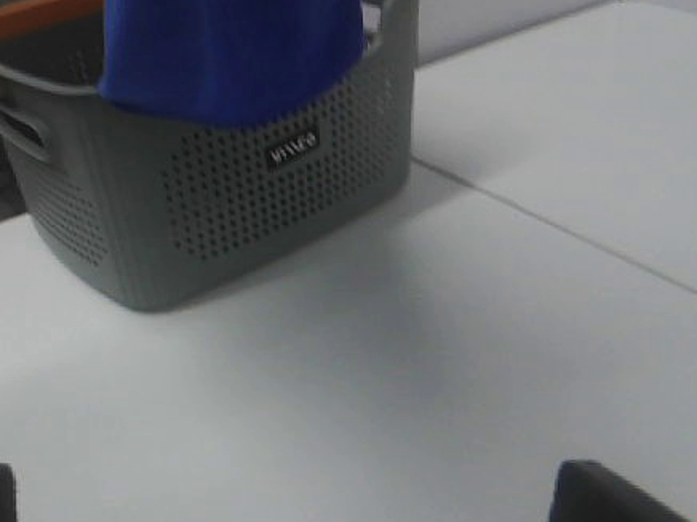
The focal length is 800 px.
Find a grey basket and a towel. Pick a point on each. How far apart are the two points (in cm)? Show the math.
Grey basket: pixel (251, 181), depth ≈ 62.8 cm
Towel: pixel (226, 29), depth ≈ 44.8 cm
Gap in the image plane ≈ 5.5 cm
Depth gap = 62.8 - 44.8 = 18.0 cm
Total distance = sqrt(gap in the image plane^2 + depth gap^2) = sqrt(5.5^2 + 18.0^2) = 18.8 cm
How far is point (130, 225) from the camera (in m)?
0.59
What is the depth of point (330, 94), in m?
0.64
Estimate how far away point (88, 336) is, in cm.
63.1
